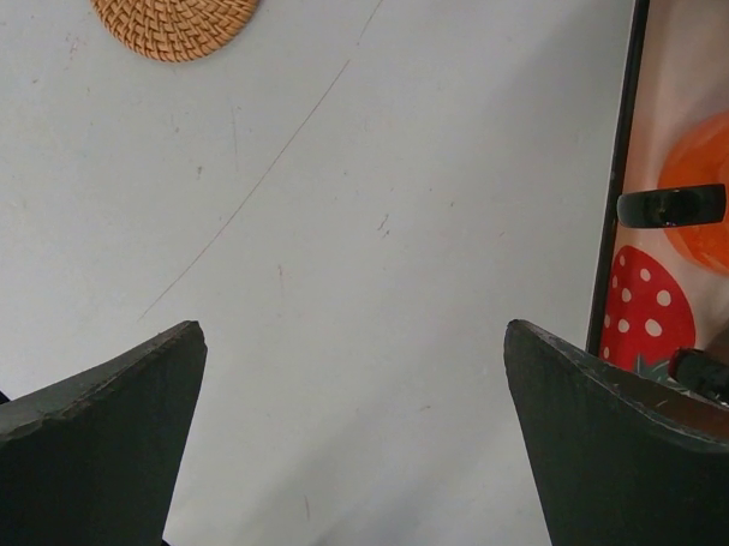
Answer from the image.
The estimated depth of the point at x=322, y=257 from the camera is 28.5 centimeters.
Straight-line distance, the point at x=459, y=117 to the point at x=322, y=257: 10.4 centimeters.
The point at x=424, y=219 lies at roughly 27.8 centimeters from the camera.
The point at x=135, y=75 lies at roughly 28.1 centimeters from the camera.
The point at x=177, y=492 lies at roughly 30.8 centimeters from the camera.
The camera is separated from the point at x=459, y=117 by 27.1 centimeters.
The estimated distance from the point at x=428, y=30 to the point at x=177, y=492 is 30.0 centimeters.
In this image, the depth of the point at x=496, y=426 is roughly 28.8 centimeters.
